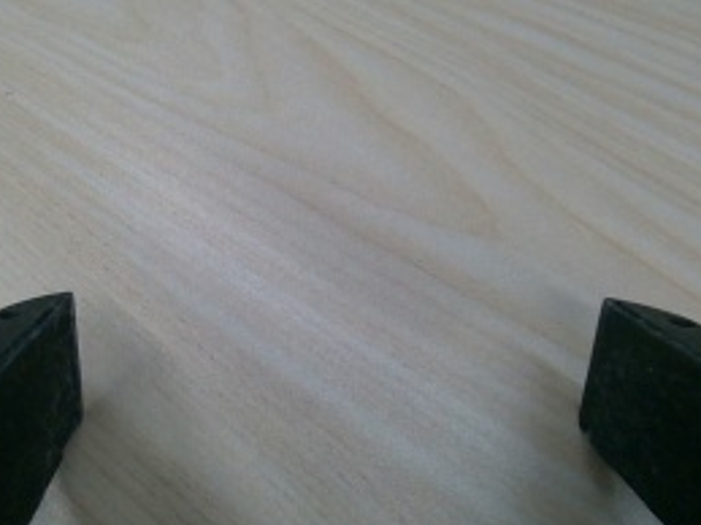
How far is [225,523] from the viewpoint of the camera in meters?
0.090

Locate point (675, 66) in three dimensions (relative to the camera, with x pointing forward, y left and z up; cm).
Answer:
(15.5, -7.8, 4.8)

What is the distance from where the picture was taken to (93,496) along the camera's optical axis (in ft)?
0.293

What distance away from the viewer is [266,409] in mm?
100

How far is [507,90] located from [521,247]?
44mm

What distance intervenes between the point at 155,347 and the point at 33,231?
1.45 inches

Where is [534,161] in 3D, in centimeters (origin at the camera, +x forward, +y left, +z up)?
(13.5, -3.9, 2.2)

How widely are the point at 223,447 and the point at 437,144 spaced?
8.0 centimetres

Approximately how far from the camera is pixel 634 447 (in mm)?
82

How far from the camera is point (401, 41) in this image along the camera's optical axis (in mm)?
150

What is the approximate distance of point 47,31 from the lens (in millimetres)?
140

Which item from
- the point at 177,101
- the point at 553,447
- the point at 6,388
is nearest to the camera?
the point at 6,388

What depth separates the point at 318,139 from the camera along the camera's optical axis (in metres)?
0.131

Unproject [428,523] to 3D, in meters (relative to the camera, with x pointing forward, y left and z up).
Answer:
(0.094, -0.012, -0.041)

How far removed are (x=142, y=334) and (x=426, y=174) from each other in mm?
68

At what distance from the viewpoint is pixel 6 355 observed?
62 millimetres

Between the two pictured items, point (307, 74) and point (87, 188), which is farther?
point (307, 74)

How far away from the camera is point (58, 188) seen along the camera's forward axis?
0.384 feet

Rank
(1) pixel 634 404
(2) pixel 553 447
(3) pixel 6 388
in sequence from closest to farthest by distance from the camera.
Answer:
1. (3) pixel 6 388
2. (1) pixel 634 404
3. (2) pixel 553 447

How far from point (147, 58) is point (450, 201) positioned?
3.14 inches

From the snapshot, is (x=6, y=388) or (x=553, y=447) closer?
(x=6, y=388)

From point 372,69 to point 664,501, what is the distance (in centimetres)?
10.7
